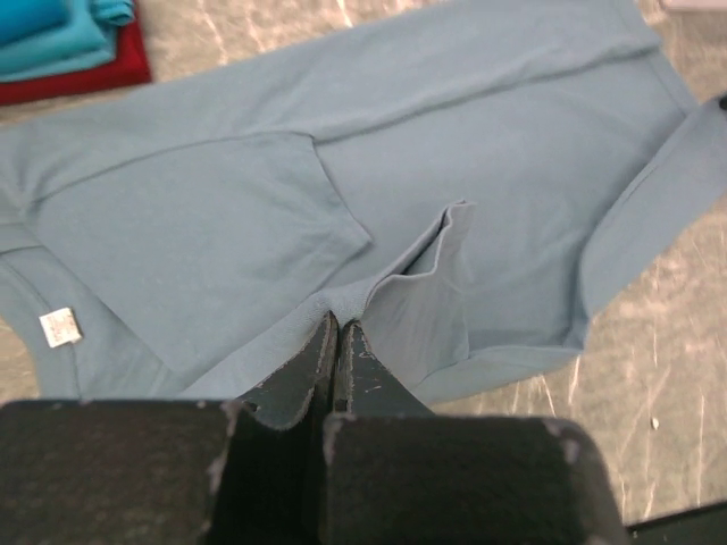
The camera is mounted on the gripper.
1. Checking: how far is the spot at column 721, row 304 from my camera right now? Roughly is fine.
Maybe 42 centimetres.
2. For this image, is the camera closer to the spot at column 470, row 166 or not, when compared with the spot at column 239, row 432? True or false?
false
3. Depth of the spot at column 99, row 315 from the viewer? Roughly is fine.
I'd say 33 centimetres.
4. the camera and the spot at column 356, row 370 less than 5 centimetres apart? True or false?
false
